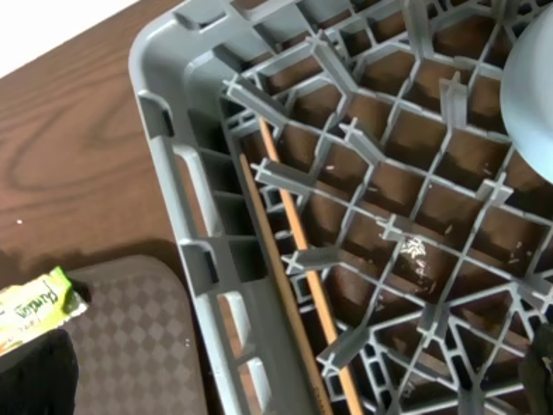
The 3D distance between the spot at (473, 85) and the spot at (111, 137) comes to 12 inches.
From the look of it, the spot at (111, 137) is 16 inches from the camera.
Straight-line distance, the spot at (289, 366) to the spot at (434, 114): 7 inches.
Comparing how far the spot at (106, 11) and the spot at (289, 366) are from the camera, the nearer is the spot at (289, 366).
